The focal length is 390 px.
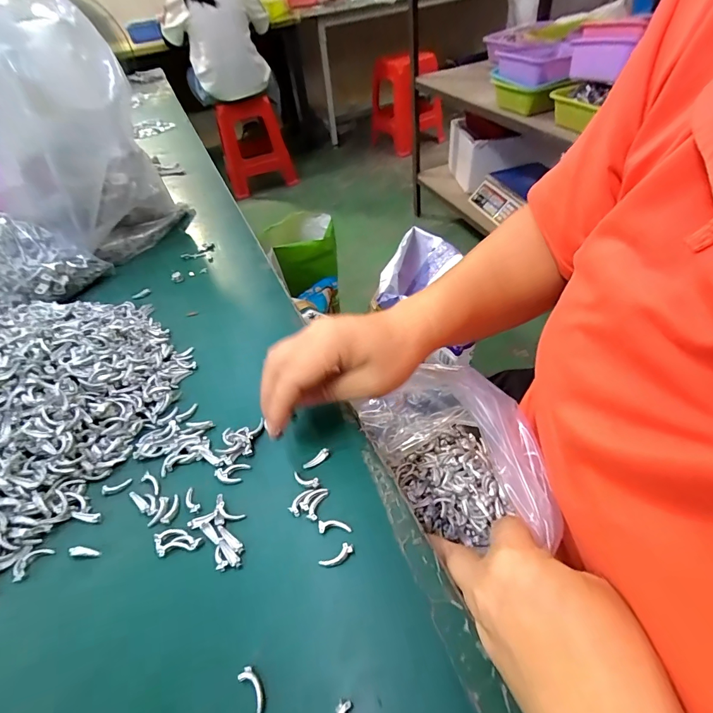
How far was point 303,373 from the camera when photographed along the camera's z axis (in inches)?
9.63

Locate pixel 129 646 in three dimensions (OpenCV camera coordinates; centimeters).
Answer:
(-12.7, 16.3, 21.7)

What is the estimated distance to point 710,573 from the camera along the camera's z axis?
14.0cm

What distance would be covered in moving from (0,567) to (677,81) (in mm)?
460

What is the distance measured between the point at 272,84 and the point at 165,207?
164.5 centimetres

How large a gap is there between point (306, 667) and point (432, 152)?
2392mm

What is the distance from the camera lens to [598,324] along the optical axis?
0.20 metres

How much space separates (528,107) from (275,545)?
120.5 cm

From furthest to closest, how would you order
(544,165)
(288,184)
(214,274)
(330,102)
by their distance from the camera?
1. (288,184)
2. (330,102)
3. (544,165)
4. (214,274)

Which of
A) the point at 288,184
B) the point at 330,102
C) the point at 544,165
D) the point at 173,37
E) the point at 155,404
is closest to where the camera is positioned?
the point at 155,404

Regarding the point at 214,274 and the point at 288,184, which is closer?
the point at 214,274

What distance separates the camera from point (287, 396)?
0.25 meters

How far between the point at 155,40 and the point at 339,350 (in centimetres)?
221.3

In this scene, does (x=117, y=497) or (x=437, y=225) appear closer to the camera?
(x=117, y=497)

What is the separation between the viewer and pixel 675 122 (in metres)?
0.17

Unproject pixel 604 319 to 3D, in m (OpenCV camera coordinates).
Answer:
(0.124, -0.018, 0.193)

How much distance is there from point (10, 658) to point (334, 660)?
0.616 ft

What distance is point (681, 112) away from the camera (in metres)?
0.17

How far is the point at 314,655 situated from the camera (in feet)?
0.66

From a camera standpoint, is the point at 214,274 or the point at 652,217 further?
the point at 214,274

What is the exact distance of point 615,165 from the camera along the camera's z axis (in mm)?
207

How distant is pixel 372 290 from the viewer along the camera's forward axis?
1568 mm

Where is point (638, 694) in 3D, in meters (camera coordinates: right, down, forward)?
(0.102, 0.122, 0.139)
